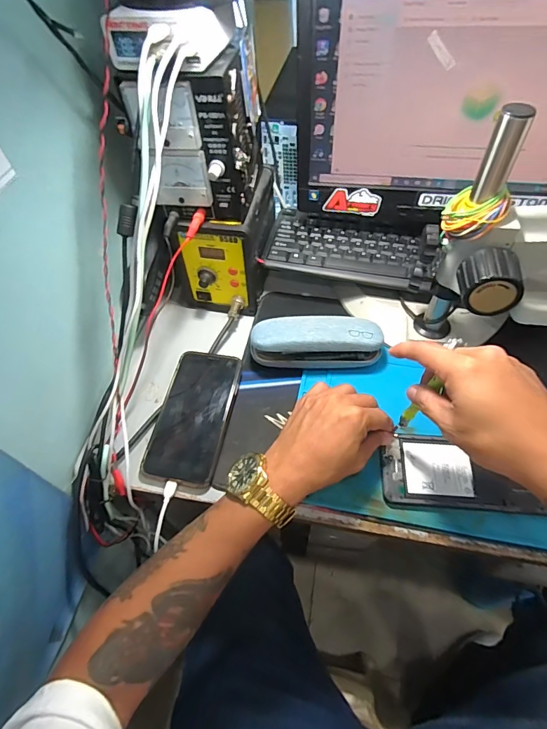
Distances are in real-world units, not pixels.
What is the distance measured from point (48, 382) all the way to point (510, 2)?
0.546 metres

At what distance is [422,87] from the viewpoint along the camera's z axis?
41.0 cm

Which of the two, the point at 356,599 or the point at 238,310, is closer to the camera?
the point at 238,310

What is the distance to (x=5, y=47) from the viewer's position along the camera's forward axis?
0.297m

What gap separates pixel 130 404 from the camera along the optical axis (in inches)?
18.78

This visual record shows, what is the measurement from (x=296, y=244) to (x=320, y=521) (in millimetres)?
355

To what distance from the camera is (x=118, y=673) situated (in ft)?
1.016

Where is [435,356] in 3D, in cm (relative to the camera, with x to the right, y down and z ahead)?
(12.3, -0.6, 30.4)

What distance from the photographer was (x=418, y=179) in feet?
1.571

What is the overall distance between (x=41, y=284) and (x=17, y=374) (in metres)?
0.083

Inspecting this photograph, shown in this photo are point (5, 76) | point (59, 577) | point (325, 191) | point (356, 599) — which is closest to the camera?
point (5, 76)

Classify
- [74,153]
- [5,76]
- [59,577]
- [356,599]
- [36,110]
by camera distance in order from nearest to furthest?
[5,76] → [36,110] → [74,153] → [59,577] → [356,599]

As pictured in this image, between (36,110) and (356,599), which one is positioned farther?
(356,599)

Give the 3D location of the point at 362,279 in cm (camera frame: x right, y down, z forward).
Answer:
(11.7, -11.2, 52.7)

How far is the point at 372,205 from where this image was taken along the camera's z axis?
51.0cm

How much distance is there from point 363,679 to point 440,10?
2.705 feet

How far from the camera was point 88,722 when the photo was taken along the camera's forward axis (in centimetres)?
28.3

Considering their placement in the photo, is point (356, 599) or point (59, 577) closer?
point (59, 577)

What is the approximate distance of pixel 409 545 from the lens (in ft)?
3.417

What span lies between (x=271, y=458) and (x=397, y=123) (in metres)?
0.386

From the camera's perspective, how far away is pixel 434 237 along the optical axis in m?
0.390

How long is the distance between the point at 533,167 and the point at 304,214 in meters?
0.280

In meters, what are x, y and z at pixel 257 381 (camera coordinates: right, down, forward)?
(-0.021, 0.021, 0.497)
